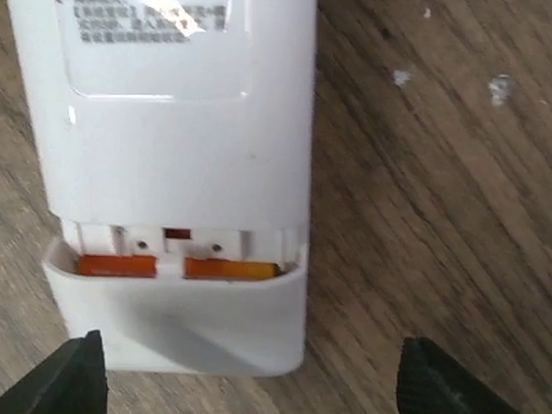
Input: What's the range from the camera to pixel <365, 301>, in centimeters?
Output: 13.4 cm
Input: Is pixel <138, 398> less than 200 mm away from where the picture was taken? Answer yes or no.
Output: yes
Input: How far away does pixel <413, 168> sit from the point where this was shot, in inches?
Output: 5.2 in
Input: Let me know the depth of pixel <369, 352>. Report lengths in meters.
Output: 0.134 m
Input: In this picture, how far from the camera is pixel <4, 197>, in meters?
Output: 0.139 m
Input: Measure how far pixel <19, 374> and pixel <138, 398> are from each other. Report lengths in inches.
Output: 1.3 in
